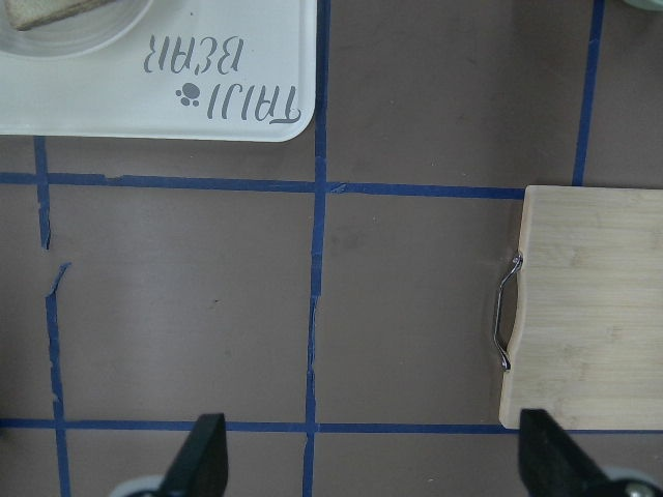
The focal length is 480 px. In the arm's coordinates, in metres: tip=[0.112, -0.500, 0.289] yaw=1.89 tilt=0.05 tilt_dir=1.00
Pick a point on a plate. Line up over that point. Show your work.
Plate: at (88, 31)
Where the gripper would land: (336, 268)
Error right in the image ≈ -0.206 m
Error up in the image ≈ 0.209 m
Image right, in the arm's axes = (cos(yaw), sin(yaw)) = (cos(1.89), sin(1.89)) = (-0.314, 0.949)
Image up, in the arm's axes = (-sin(yaw), cos(yaw)) = (-0.949, -0.314)
Move = error right × image right + error up × image up = -0.206 × (-0.314, 0.949) + 0.209 × (-0.949, -0.314) = (-0.134, -0.261) m
New position = tip + move = (0.112, -0.500) + (-0.134, -0.261) = (-0.022, -0.761) m
Length of the move = √((-0.134)² + (-0.261)²) = 0.293 m
Lined up before moving (within 0.02 m)? 0.293 ≥ 0.02, so no
